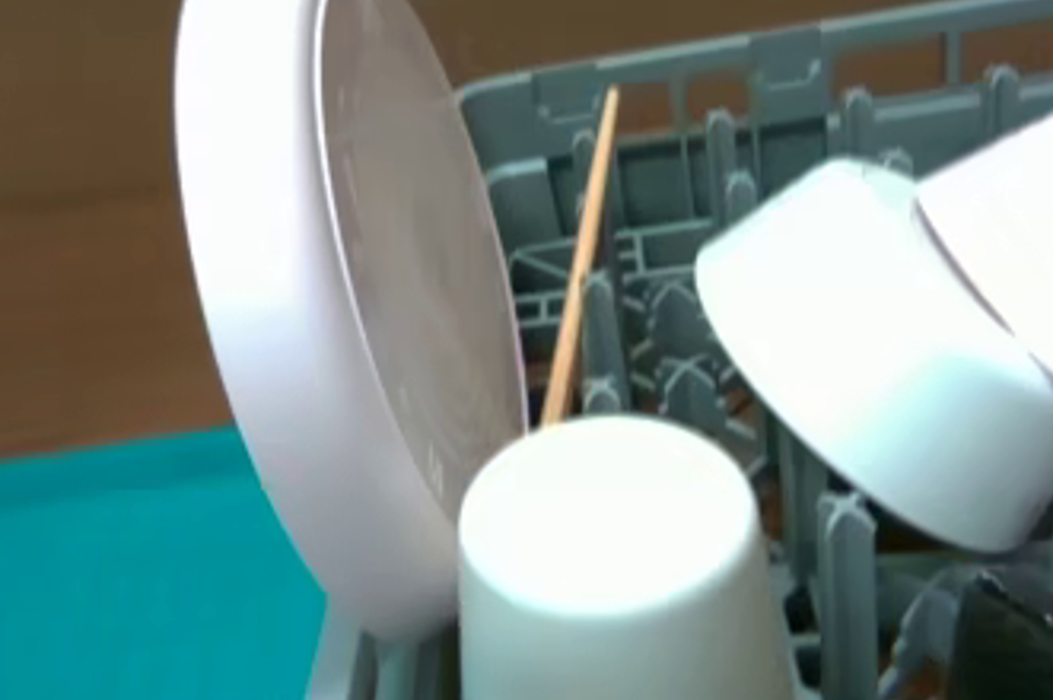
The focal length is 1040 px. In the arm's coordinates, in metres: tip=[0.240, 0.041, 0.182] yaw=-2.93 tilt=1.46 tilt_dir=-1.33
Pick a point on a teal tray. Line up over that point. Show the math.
Teal tray: at (141, 596)
Where the gripper would land: below the picture
Gap right in the picture ≈ -0.160 m
Gap up in the picture ≈ 0.190 m
Picture right, in the arm's axes = (cos(yaw), sin(yaw)) = (cos(-2.93), sin(-2.93)) = (-0.978, -0.210)
Picture up, in the arm's axes = (-sin(yaw), cos(yaw)) = (0.210, -0.978)
Move = gap right · picture right + gap up · picture up = -0.160 · (-0.978, -0.210) + 0.190 · (0.210, -0.978) = (0.196, -0.152) m
Goal = tip + move = (0.240, 0.041) + (0.196, -0.152) = (0.436, -0.111) m
Distance to move = √(0.196² + (-0.152)²) = 0.248 m
Lined up already (within 0.02 m)? 0.248 ≥ 0.02, so no
